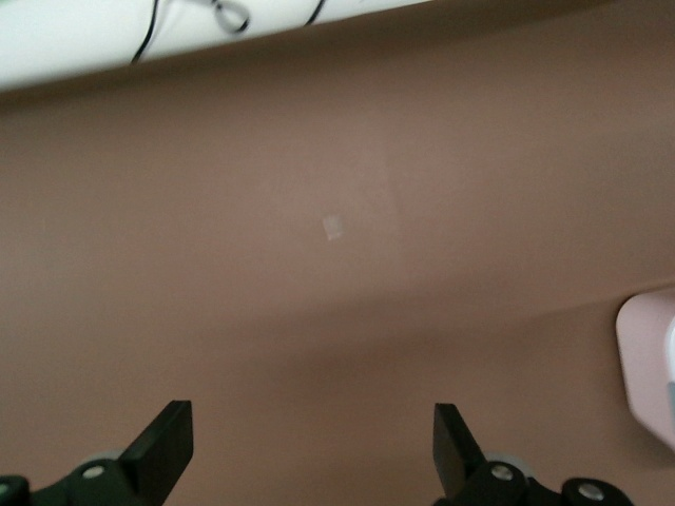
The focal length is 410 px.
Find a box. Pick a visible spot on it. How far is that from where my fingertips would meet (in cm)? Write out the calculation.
Where the fingertips would meet: at (315, 412), depth ≈ 16.4 cm
Box: at (645, 369), depth ≈ 50.3 cm
Ahead = object depth − fingertip depth = 50.3 − 16.4 = 33.9 cm
Right of the fingertips ≈ 39.0 cm
Down from the fingertips ≈ 7.7 cm
Total distance = √(ahead² + right² + down²) = √(33.9² + 39.0² + 7.7²) = 52.2 cm
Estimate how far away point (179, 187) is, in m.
0.57
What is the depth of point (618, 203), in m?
0.56
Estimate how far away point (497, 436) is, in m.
0.59
